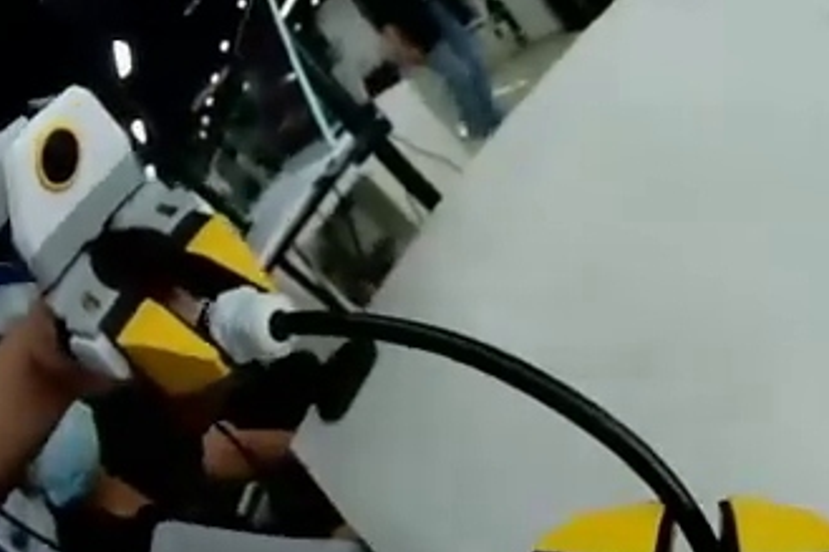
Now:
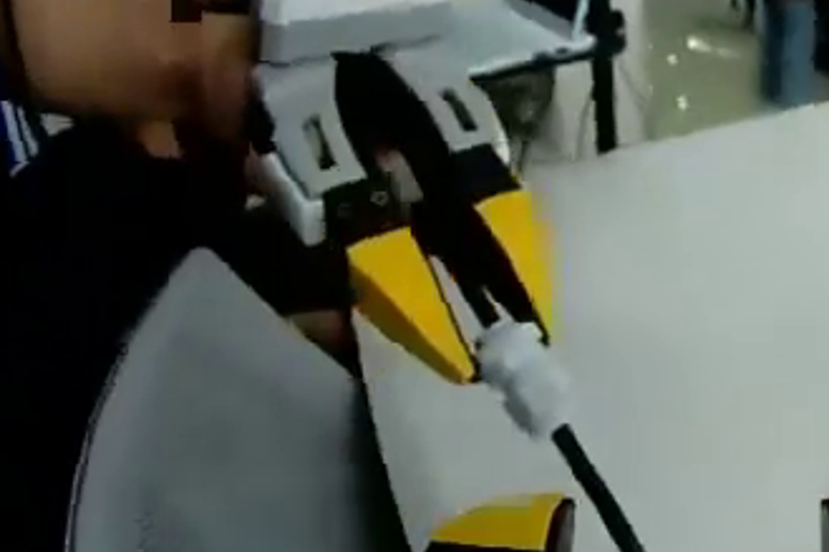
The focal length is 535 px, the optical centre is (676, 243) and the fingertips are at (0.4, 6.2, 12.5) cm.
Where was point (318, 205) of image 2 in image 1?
[103, 338]
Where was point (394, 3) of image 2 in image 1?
[95, 180]
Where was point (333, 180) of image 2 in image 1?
[101, 313]
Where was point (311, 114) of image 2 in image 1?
[84, 294]
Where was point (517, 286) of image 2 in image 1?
[228, 272]
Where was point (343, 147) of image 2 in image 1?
[108, 298]
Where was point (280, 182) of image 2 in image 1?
[80, 347]
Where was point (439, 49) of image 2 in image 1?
[145, 189]
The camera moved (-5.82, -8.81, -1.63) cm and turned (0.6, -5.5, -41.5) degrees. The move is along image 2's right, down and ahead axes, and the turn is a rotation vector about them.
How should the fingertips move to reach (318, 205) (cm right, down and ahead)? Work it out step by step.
Match in image 1: (103, 338)
Lens distortion: too large to triangulate
Depth ≈ 13.3 cm
Right of the camera ≈ -10.7 cm
Down from the camera ≈ -1.1 cm
Offset = (right, down, depth) - fingertips = (-10.7, -1.1, 13.3) - (0.4, 6.2, 12.5) = (-11.1, -7.3, 0.8) cm
Is that point where the fingertips would close? no
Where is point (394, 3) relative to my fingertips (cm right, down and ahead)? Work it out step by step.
Match in image 1: (95, 180)
Lens distortion: too large to triangulate
Depth ≈ 16.2 cm
Right of the camera ≈ -10.4 cm
Down from the camera ≈ -8.8 cm
Offset = (right, down, depth) - fingertips = (-10.4, -8.8, 16.2) - (0.4, 6.2, 12.5) = (-10.8, -15.0, 3.7) cm
Is that point where the fingertips would close? no
